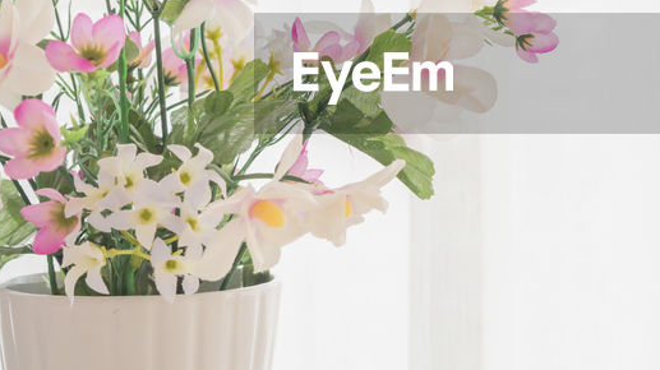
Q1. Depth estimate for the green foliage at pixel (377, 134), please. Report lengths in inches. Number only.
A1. 32.1

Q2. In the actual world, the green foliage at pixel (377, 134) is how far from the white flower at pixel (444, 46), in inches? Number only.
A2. 2.0

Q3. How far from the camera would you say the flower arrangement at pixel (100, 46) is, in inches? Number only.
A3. 30.1

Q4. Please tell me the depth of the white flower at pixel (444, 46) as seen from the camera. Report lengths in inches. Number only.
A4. 31.7

